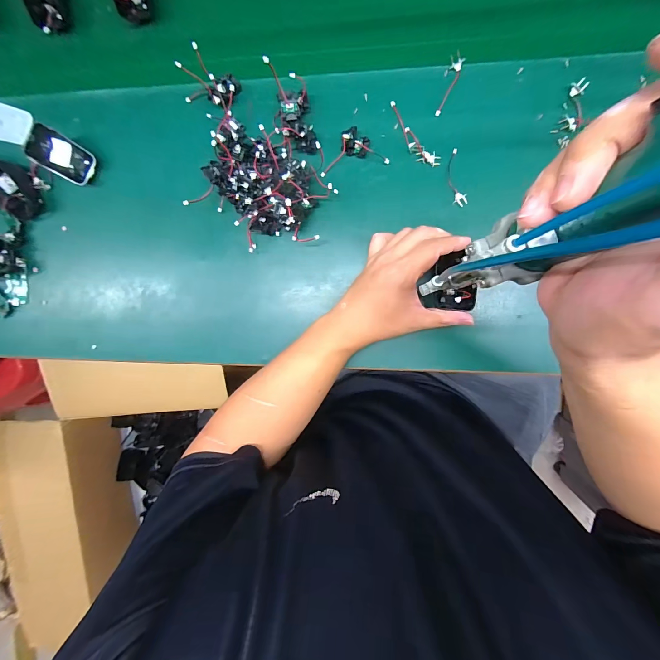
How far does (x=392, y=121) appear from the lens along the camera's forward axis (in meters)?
0.36

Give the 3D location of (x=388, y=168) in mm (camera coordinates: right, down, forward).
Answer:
(69, -189, 368)

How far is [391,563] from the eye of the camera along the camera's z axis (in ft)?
0.67

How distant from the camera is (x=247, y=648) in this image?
170mm

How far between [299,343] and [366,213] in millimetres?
175

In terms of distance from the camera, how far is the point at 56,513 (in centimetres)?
65.8

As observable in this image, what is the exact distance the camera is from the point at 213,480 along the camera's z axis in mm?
308

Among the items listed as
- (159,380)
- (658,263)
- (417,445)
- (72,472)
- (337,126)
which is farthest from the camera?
(159,380)

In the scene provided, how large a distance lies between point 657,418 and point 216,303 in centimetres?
41.8

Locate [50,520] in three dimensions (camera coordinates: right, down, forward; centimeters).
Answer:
(-58.3, 39.7, 65.6)

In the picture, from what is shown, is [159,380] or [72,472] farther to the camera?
[159,380]

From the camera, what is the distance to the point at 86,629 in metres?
0.20

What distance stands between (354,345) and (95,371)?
22.48 inches

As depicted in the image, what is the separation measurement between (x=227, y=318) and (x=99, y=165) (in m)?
0.26

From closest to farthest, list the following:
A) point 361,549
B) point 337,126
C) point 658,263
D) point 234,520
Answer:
point 658,263 → point 361,549 → point 234,520 → point 337,126

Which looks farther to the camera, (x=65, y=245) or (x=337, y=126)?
(x=65, y=245)

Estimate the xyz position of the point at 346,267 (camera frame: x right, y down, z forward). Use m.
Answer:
(0.021, -0.077, 0.390)

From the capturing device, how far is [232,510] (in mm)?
276

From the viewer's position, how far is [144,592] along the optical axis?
212mm

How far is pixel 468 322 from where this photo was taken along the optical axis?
0.34m

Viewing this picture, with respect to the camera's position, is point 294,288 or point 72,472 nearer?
point 294,288

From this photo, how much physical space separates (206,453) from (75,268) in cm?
31.1

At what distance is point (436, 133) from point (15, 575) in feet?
3.59
